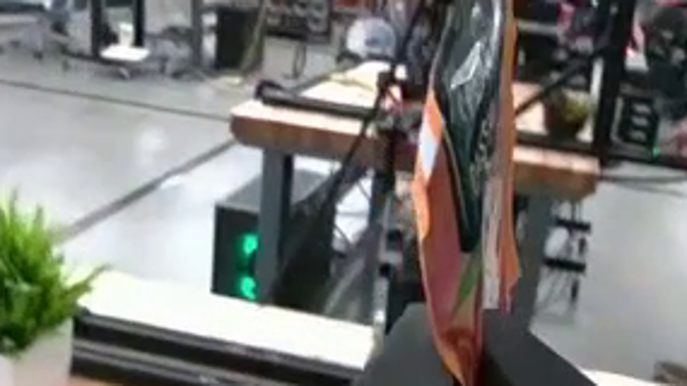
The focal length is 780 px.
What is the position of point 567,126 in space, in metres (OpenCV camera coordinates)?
(0.493, -0.145, 1.679)

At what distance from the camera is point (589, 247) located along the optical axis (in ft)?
11.559

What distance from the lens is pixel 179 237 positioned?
3153 mm

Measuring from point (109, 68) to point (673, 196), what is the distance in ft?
12.535

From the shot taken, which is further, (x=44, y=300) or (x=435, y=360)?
(x=44, y=300)

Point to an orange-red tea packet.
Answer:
(471,114)

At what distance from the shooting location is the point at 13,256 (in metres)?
0.564

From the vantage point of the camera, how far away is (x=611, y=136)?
1.652m

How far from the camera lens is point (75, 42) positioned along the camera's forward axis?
5.506 meters

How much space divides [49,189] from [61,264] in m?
3.212

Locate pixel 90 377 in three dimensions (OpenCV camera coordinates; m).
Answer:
(-0.206, 0.152, 0.656)

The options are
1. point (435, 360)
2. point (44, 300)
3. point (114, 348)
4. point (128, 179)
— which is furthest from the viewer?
point (128, 179)

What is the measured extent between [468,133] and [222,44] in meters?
5.276

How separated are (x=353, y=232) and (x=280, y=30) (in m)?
2.509

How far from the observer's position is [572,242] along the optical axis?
3373 millimetres

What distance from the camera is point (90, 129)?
15.243 ft

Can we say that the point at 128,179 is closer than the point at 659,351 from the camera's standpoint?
No

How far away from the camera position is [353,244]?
8.531 feet
